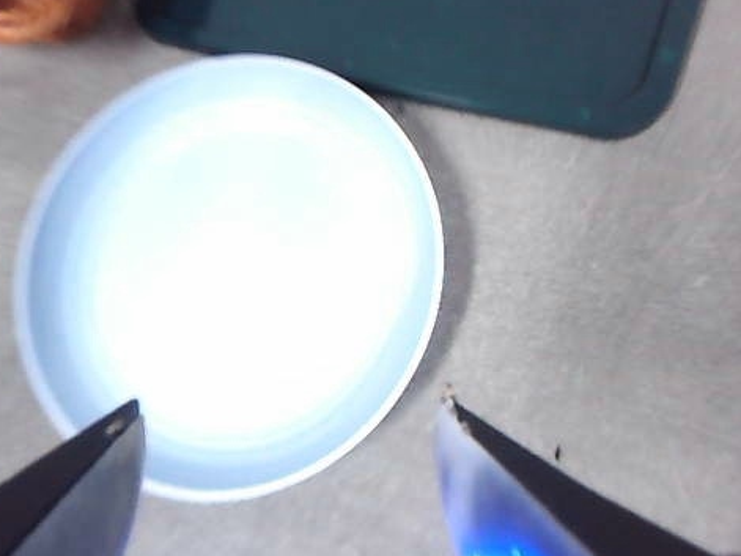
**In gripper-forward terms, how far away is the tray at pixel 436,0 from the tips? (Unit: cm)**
25.2 cm.

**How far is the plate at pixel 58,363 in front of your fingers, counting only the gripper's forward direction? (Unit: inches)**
8.0 in.

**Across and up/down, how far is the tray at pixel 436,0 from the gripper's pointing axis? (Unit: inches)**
Right by 2.6 in, up by 2.9 in.

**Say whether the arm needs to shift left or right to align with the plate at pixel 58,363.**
Left.

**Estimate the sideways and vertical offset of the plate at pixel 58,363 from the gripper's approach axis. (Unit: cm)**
Left by 11.3 cm, down by 8.9 cm.

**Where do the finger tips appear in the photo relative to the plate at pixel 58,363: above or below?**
Below.

